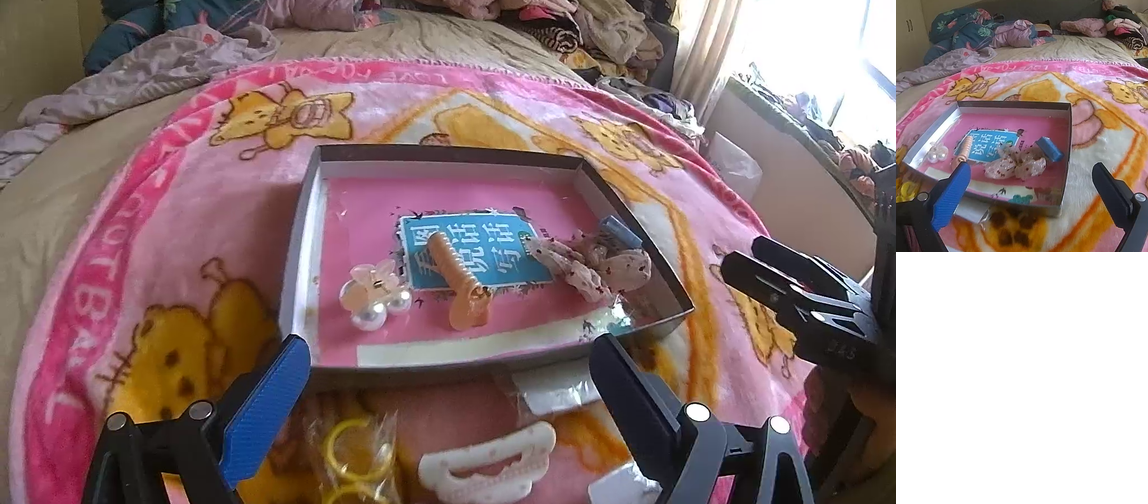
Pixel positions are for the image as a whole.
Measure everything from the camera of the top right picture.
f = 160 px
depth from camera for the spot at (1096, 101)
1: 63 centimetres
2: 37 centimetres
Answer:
2: 37 centimetres
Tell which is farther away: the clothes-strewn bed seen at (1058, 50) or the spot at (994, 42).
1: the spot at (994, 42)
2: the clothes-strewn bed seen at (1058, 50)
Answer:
1: the spot at (994, 42)
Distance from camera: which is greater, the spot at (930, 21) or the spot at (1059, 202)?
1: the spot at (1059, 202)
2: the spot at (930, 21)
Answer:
2: the spot at (930, 21)
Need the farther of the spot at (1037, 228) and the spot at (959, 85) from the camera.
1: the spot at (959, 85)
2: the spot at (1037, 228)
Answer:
1: the spot at (959, 85)
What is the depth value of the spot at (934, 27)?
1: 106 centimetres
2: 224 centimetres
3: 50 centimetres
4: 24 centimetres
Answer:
1: 106 centimetres
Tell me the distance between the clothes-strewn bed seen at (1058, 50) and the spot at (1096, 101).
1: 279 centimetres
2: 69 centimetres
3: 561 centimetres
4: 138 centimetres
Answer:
2: 69 centimetres
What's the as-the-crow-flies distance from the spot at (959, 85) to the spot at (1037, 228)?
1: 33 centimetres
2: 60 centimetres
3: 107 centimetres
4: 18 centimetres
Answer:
2: 60 centimetres
